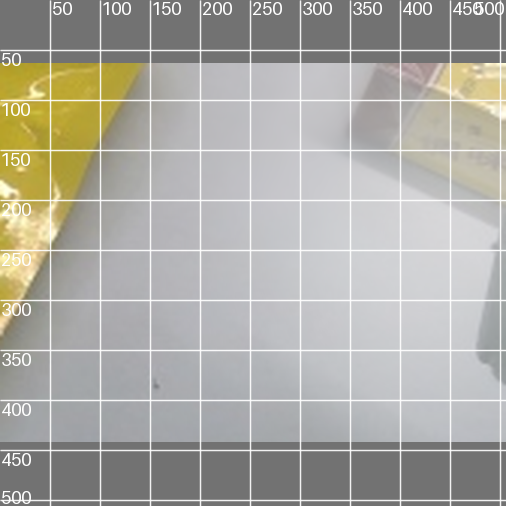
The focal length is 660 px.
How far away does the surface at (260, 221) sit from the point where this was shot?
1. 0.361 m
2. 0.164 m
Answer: 2
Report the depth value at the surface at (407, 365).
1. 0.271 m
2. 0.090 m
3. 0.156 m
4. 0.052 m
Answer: 3
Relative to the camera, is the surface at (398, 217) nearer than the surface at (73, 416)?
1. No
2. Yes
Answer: 1
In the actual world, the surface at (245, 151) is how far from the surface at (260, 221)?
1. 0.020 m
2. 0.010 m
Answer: 1
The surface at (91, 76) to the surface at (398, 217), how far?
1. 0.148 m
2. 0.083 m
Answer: 2
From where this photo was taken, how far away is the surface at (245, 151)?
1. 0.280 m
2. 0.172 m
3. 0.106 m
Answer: 2
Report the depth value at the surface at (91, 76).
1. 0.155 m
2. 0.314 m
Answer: 1
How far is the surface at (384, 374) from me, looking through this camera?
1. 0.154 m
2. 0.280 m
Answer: 1
